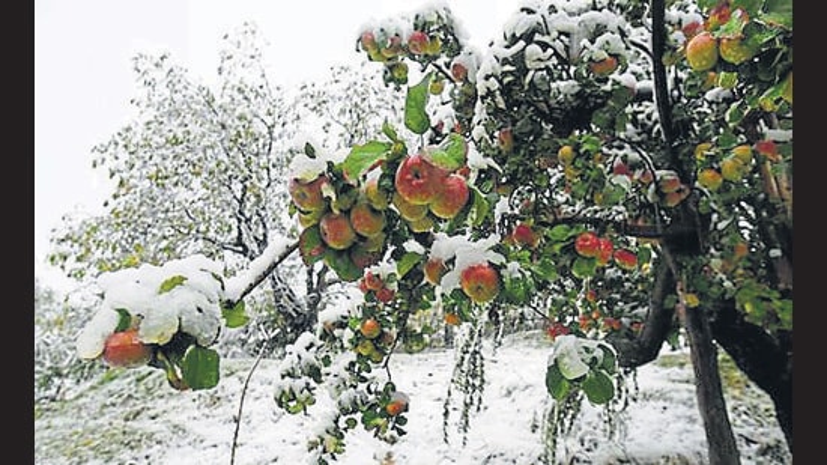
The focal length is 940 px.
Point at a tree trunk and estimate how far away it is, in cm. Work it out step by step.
Location: (710, 389)
Endpoints: (692, 309), (725, 464)
Span in pixels = √((725 - 692)² + (464 - 309)²) = 158 px
True span ≈ 75.3 cm
Distance = focal length × true span / span in pixels = 940 × 75.3 / 158 = 448.0 cm
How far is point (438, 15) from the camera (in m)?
4.039
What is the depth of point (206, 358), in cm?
271.9
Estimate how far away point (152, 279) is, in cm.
276.6
